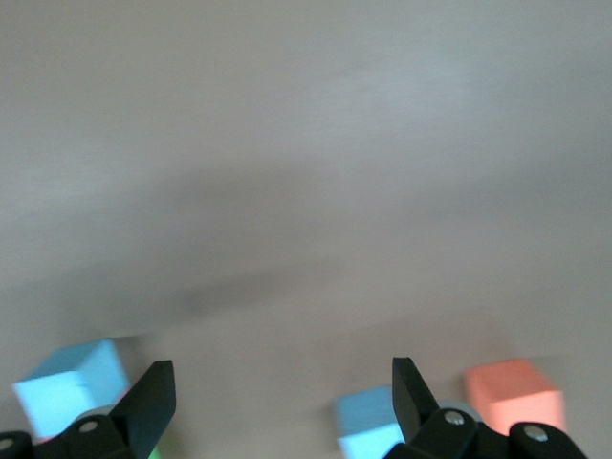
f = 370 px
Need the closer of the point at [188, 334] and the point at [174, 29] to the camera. point at [174, 29]
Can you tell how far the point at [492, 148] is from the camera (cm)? 36.1
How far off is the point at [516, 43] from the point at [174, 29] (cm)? 31.4
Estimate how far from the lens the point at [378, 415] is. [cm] 37.4
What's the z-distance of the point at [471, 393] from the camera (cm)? 41.4
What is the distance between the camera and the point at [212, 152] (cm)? 35.2
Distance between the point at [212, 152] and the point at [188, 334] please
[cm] 19.2
